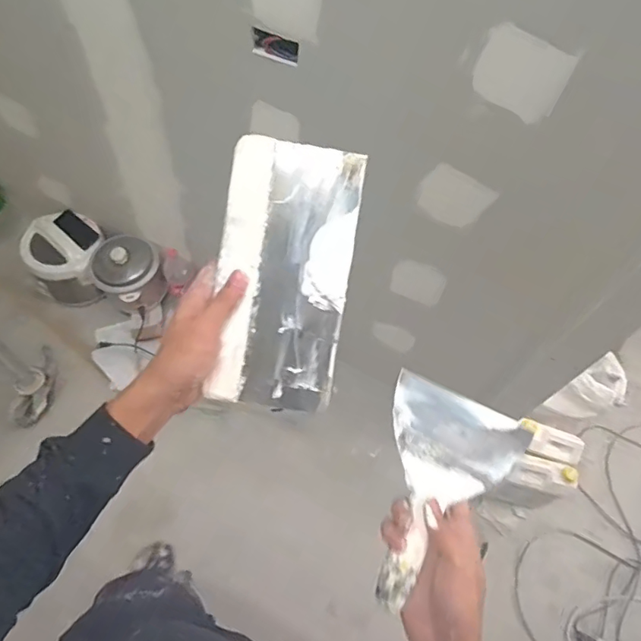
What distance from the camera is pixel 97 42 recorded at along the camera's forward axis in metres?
1.12

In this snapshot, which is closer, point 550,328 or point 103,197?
point 550,328

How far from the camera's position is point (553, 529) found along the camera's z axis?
1.53 meters

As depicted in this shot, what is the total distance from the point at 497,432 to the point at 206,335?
0.30 meters

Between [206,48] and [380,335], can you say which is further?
[380,335]

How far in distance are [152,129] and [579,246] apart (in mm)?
1024

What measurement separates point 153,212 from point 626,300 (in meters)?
1.23

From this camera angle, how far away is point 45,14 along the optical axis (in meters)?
1.28

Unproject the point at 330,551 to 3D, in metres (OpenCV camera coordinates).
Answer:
(0.030, 0.672, 1.492)

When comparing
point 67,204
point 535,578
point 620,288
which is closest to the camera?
point 620,288

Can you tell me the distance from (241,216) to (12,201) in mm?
1713

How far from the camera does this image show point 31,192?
1.79m

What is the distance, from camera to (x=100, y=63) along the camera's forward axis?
1.16 m

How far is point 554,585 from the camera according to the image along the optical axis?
4.855 feet

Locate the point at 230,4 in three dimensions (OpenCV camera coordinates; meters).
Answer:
(-0.151, -0.532, 0.862)

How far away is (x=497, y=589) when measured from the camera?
4.734 ft

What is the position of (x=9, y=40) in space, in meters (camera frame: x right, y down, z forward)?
(-0.787, -0.708, 1.295)

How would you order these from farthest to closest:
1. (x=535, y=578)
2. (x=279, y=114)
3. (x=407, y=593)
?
(x=535, y=578) → (x=279, y=114) → (x=407, y=593)

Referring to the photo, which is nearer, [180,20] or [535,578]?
[180,20]

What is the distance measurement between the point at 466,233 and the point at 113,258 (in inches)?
42.43

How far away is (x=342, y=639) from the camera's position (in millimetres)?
1346

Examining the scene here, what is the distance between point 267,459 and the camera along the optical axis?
5.161ft

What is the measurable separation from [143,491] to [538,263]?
119.0 cm
